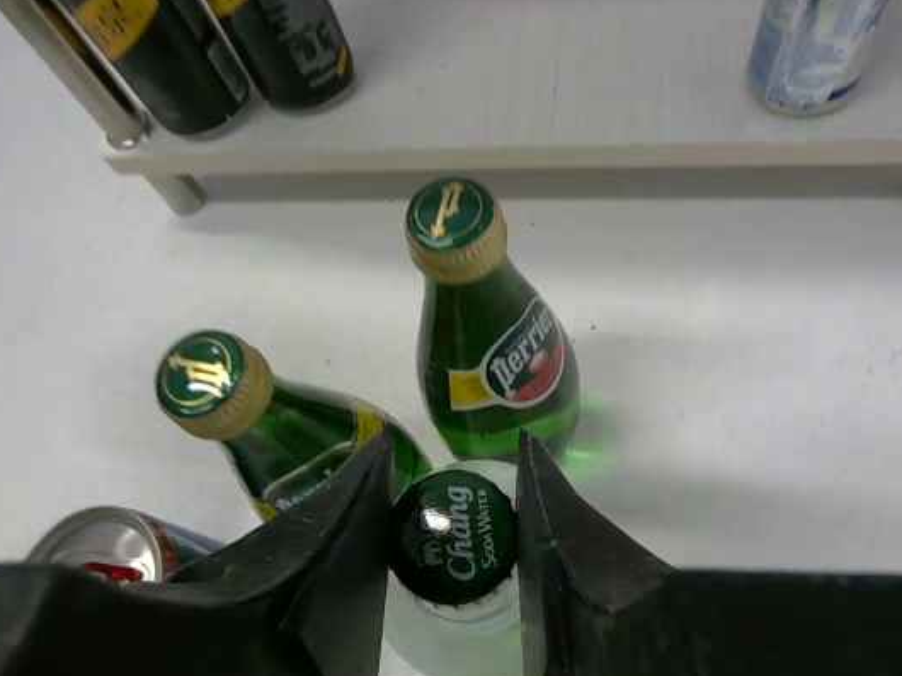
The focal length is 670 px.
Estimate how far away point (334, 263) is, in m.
0.408
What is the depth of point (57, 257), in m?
0.443
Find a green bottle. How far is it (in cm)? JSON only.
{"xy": [286, 433], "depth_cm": 20.3}
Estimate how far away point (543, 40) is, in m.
0.371
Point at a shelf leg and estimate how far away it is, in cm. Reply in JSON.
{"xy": [181, 189], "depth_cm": 42.5}
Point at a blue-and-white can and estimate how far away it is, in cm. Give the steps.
Pixel: (824, 7)
Edges: (761, 16), (869, 45)
Size in the image = sqrt((869 - 761)**2 + (45 - 16)**2) = 112 px
Real size ~ 4.8 cm
Depth = focal length * real size / size in the image = 670 * 4.8 / 112 = 28.7 cm
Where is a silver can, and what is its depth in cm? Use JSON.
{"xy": [119, 544], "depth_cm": 21.5}
